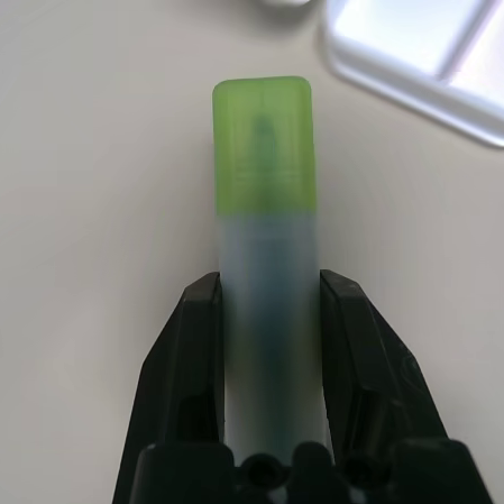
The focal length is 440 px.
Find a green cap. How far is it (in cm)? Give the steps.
Location: (263, 115)
Edges: (261, 79), (266, 212)
Size in pixels = sqrt((266 - 261)^2 + (212 - 79)^2) = 133 px
Physical size: about 3.2 cm
Depth = focal length * physical size / size in pixels = 440 * 3.2 / 133 = 10.6 cm
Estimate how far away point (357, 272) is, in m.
0.149
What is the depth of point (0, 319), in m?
0.176
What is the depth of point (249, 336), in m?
0.107
